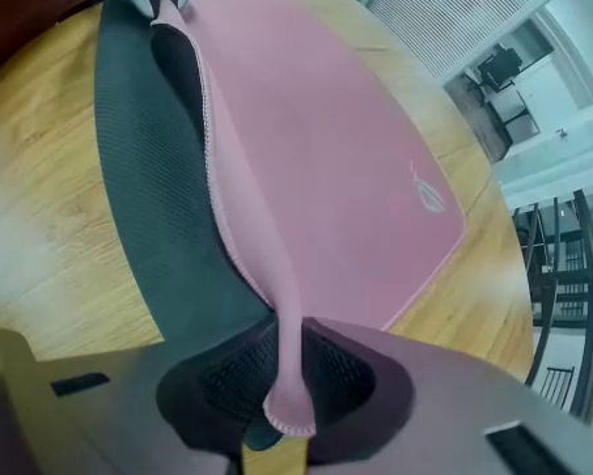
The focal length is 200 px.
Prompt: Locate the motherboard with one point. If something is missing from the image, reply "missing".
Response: missing

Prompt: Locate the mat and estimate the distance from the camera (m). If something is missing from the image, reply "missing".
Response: <312, 130>, 0.141m

